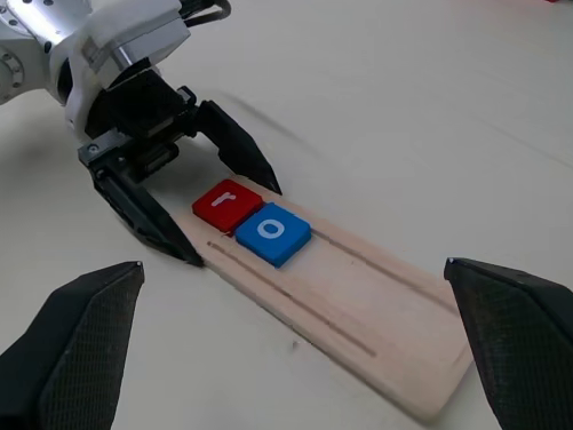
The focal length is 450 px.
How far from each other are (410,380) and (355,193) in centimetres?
12.0

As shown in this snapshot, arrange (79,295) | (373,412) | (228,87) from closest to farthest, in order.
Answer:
1. (79,295)
2. (373,412)
3. (228,87)

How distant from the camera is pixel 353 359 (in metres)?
0.206

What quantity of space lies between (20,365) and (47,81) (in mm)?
263

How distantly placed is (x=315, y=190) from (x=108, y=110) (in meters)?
0.130

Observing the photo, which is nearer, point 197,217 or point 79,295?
point 79,295

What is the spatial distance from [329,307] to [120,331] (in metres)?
0.150

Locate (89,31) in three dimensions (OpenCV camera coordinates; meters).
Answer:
(-0.089, -0.083, 0.200)

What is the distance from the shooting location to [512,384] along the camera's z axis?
0.081 meters

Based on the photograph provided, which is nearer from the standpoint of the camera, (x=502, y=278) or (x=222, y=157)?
(x=502, y=278)

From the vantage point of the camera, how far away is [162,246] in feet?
0.784

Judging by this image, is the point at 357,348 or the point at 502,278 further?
the point at 357,348

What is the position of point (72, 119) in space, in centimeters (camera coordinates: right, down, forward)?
(-12.3, -5.5, 25.2)

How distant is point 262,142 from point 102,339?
0.253 metres

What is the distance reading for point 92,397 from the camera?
69 mm

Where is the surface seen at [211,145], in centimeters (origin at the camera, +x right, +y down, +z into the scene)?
(-5.2, -4.7, 31.0)

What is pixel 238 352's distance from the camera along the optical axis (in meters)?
0.208

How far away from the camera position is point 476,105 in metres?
0.356

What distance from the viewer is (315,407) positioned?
192mm

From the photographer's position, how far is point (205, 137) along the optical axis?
316mm

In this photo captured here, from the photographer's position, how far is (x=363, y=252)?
248 mm

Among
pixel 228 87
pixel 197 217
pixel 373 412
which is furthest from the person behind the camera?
pixel 228 87

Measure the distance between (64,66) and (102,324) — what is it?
0.232 m
